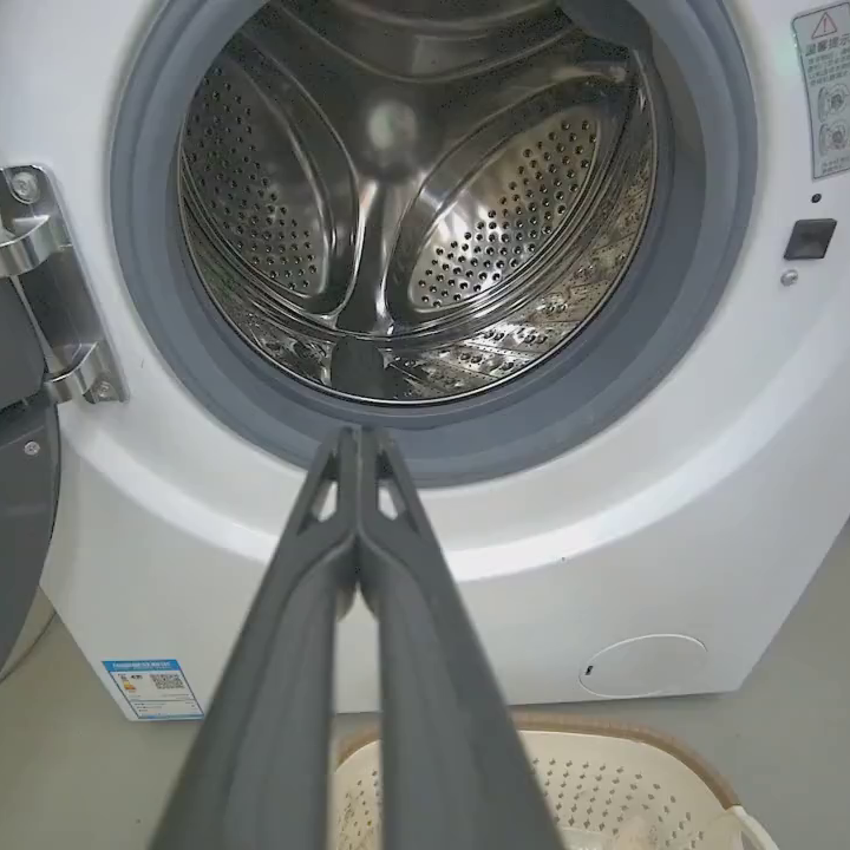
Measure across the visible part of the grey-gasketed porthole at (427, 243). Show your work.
True size: about 33.8 cm
Opposite edges: (116, 243), (743, 243)
Size in pixels = 743 - 116 = 627 px
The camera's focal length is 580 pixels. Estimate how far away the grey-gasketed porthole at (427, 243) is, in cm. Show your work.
Distance from the camera = focal length * true size / size in pixels = 580 * 33.8 / 627 = 31.3 cm
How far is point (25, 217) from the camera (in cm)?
29.4
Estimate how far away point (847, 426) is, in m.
0.357
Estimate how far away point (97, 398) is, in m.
0.363
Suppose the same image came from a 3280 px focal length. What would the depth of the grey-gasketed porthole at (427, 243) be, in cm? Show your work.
Distance from the camera = focal length * true size / size in pixels = 3280 * 33.8 / 627 = 176.8 cm
